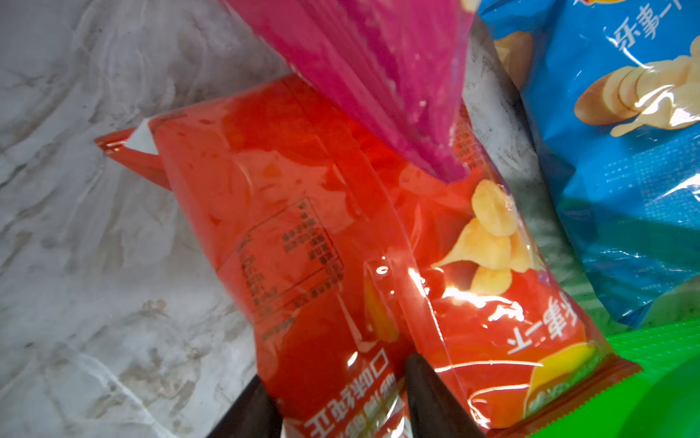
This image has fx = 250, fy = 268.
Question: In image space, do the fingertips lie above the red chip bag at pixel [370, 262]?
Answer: No.

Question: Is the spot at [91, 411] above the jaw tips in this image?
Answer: No.

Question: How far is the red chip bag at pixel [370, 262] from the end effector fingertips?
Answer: Approximately 4.4 cm.

